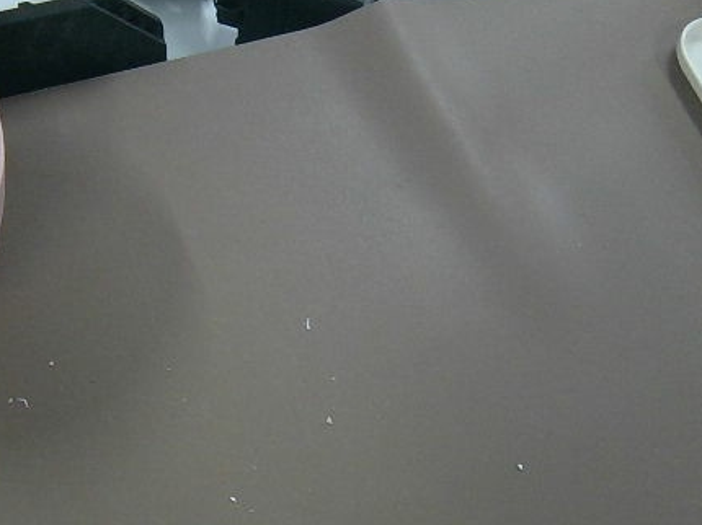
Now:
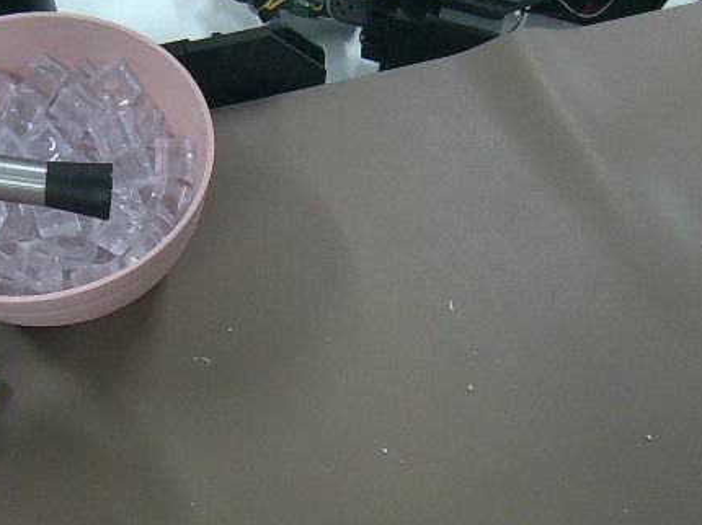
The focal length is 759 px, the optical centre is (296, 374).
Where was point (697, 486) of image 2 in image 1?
[570, 518]
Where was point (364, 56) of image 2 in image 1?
[221, 21]
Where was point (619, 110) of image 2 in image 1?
[494, 92]
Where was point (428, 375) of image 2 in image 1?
[282, 407]
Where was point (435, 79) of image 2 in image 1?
[292, 55]
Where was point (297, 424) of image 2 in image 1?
[131, 473]
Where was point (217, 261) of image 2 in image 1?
[36, 279]
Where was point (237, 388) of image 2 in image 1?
[60, 433]
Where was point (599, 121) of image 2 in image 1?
[473, 105]
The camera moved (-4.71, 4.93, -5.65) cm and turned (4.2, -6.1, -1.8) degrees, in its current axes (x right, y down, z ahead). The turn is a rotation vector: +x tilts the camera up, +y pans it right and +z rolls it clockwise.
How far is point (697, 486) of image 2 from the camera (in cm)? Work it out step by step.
Match in image 1: (570, 518)
Lens distortion: small
Corrected for the turn = (570, 518) rotated by (-4.2, 6.1, 1.8) degrees = (665, 595)
Parallax in y = 595 - 486 = 109 px
Pixels from centre = 595 - 374 = 221 px
Depth = (focal length · move down - pixels from centre · move ahead) / parallax = (759 · 4.93 - 221 · (-5.65)) / 109 = (3741.87 - (-1248.65)) / 109 = 4990.52 / 109 = 45.8 cm
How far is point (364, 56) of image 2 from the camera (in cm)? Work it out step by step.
Match in image 1: (221, 21)
Lens distortion: small
Corrected for the turn = (221, 21) rotated by (-4.2, 6.1, 1.8) degrees = (313, 87)
Parallax in x = 313 - 364 = -51 px
Pixels from centre = 313 - 296 = 17 px
Depth = (focal length · move right - pixels from centre · move ahead) / parallax = (759 · (-4.71) - 17 · (-5.65)) / (-51) = (-3574.89 - (-96.05)) / (-51) = -3478.84 / (-51) = 68.2 cm
